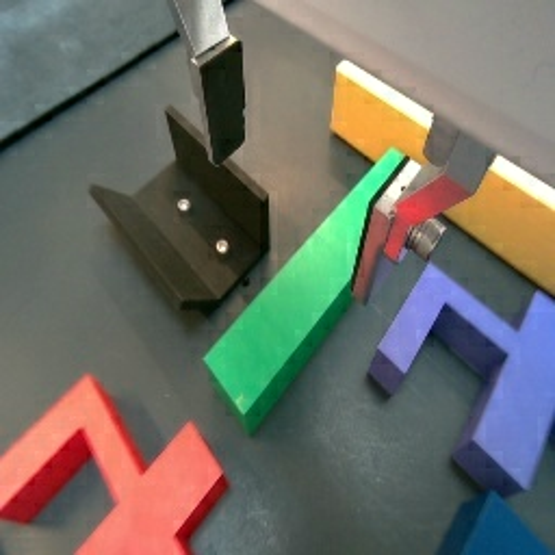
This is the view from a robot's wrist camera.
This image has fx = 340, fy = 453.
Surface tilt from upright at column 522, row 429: 88°
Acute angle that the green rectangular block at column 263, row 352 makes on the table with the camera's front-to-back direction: 45°
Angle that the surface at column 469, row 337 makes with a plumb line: 1°
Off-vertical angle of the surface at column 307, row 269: 90°
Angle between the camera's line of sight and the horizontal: 56°
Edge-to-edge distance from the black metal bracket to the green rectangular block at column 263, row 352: 1.2 inches
